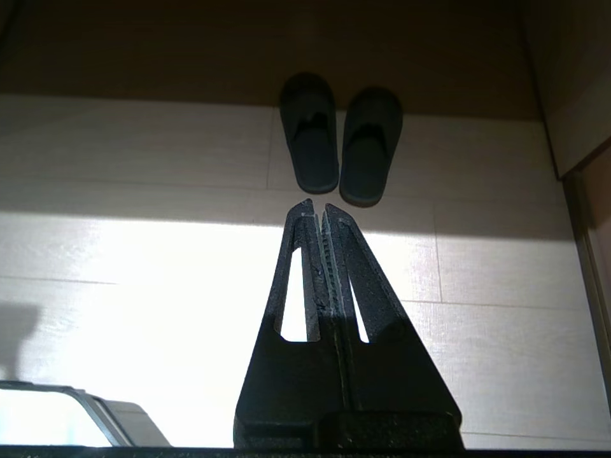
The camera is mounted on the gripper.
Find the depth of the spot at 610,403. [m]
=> 0.652m.
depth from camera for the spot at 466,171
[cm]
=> Its depth is about 80.0cm.
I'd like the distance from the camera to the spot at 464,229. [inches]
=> Estimated at 29.6in.
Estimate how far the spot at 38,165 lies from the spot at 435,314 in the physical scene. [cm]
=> roughly 77.1cm
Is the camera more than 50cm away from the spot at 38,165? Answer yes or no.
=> yes
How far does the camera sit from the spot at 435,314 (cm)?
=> 68.6cm or so.
